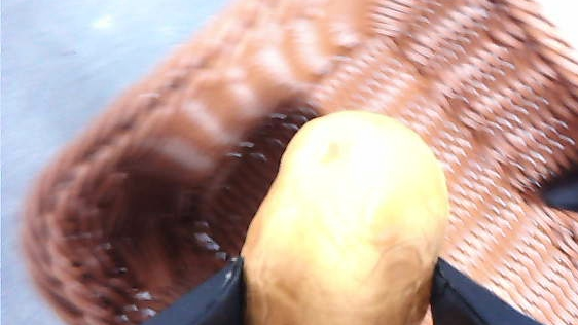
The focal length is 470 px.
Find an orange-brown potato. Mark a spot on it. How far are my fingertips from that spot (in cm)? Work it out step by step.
Where the fingertips would meet: at (336, 273), depth: about 13.3 cm
Orange-brown potato: at (345, 242), depth: about 10.7 cm
Ahead = object depth - fingertip depth = 10.7 - 13.3 = -2.6 cm
Right of the fingertips: about 0.2 cm
Down from the fingertips: about -1.2 cm
Total distance = sqrt(ahead^2 + right^2 + down^2) = sqrt((-2.6)^2 + 0.2^2 + (-1.2)^2) = 2.9 cm
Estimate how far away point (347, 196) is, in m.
0.11
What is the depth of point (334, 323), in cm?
11.1
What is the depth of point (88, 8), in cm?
41.3
